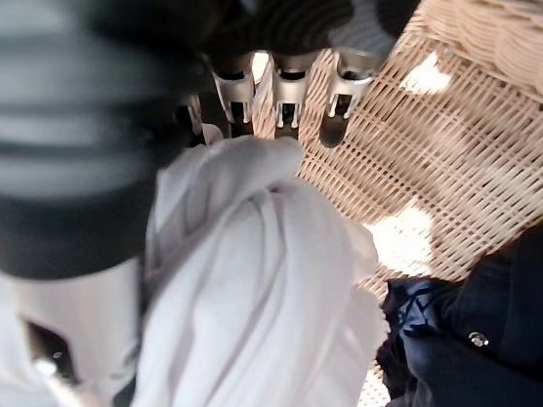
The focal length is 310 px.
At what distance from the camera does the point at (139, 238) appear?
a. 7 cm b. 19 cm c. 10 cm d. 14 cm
a. 7 cm

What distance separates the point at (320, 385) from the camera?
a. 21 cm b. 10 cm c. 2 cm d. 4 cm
b. 10 cm

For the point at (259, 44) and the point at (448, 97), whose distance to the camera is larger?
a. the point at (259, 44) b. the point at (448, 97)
b. the point at (448, 97)

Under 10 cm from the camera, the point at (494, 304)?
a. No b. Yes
a. No

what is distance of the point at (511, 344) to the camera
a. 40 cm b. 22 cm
b. 22 cm

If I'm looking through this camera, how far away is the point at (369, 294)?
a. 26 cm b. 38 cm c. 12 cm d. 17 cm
c. 12 cm

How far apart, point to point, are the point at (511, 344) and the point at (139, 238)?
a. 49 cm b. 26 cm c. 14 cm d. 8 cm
b. 26 cm

